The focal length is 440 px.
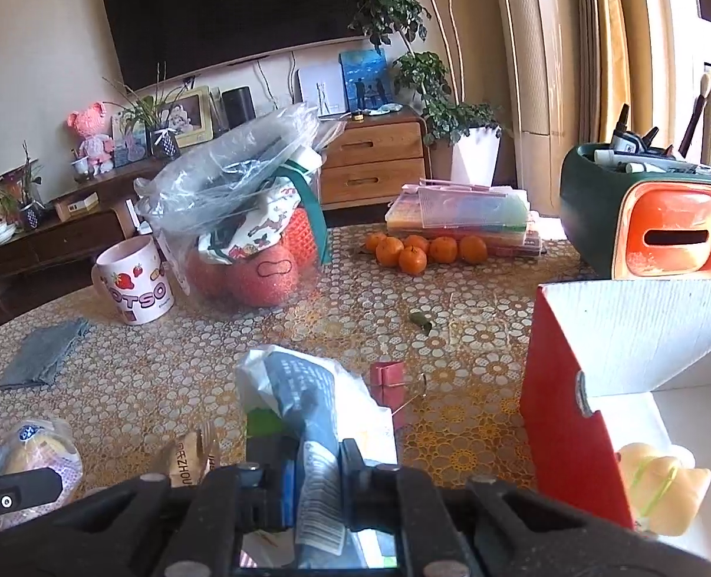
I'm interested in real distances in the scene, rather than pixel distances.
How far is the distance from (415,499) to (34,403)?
0.519 metres

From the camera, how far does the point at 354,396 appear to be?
0.139 meters

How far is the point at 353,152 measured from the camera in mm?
1649

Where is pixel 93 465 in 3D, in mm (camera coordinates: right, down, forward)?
(-234, 153, 319)

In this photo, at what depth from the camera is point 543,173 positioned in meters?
1.613

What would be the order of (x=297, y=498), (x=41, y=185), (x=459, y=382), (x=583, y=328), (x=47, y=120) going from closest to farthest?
(x=297, y=498), (x=583, y=328), (x=459, y=382), (x=47, y=120), (x=41, y=185)

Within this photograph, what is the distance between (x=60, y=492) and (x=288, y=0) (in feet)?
6.356

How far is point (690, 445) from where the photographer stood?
253 mm

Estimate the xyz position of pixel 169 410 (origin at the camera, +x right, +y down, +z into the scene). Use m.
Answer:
(-0.175, 0.112, 0.375)

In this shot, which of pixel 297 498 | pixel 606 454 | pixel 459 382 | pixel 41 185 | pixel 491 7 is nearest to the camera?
pixel 297 498

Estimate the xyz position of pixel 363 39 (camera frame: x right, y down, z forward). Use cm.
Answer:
(5.5, -110.6, 172.2)

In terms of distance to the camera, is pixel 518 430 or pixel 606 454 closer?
pixel 606 454

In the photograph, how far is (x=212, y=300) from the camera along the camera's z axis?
1.687ft

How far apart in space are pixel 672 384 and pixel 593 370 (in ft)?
0.298

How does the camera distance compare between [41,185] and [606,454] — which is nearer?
[606,454]

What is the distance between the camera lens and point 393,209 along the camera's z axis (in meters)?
0.601

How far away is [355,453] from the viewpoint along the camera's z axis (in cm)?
11.2

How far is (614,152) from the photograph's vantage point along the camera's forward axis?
1.271 ft

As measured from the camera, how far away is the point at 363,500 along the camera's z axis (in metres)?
0.091

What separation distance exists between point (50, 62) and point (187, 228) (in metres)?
2.128

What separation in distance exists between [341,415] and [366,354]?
0.282 meters

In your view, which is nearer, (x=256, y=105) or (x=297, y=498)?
(x=297, y=498)

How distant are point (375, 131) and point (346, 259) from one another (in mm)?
1176
